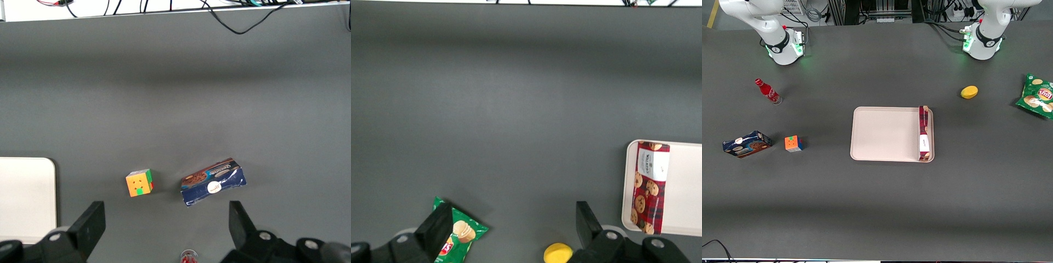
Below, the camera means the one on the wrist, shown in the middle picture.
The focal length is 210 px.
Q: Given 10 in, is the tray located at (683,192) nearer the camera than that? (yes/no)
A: no
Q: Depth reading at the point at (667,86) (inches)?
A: 23.6
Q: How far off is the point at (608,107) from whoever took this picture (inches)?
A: 23.8
